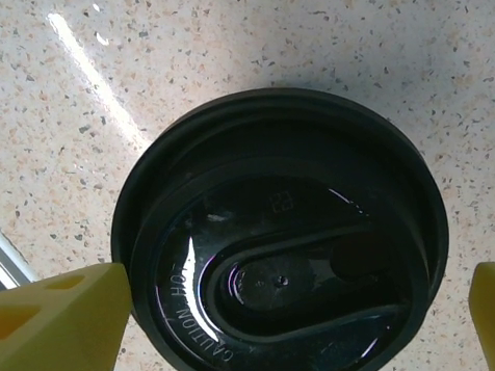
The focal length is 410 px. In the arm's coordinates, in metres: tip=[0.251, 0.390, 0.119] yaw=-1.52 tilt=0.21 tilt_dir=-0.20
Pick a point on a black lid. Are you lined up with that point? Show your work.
Black lid: at (281, 238)
Going straight down, the gripper lands at: (297, 272)
Offset right in the image ≈ -0.004 m
Offset up in the image ≈ 0.010 m
Image right, in the arm's axes = (cos(yaw), sin(yaw)) = (cos(-1.52), sin(-1.52)) = (0.051, -0.999)
Image up, in the arm's axes = (-sin(yaw), cos(yaw)) = (0.999, 0.051)
Move = offset right · image right + offset up · image up = -0.004 · (0.051, -0.999) + 0.010 · (0.999, 0.051) = (0.010, 0.005) m
New position = tip + move = (0.251, 0.390) + (0.010, 0.005) = (0.261, 0.395) m
Distance to move = √(0.010² + 0.005²) = 0.011 m
Lined up (within 0.02 m)? 0.011 < 0.02, so yes
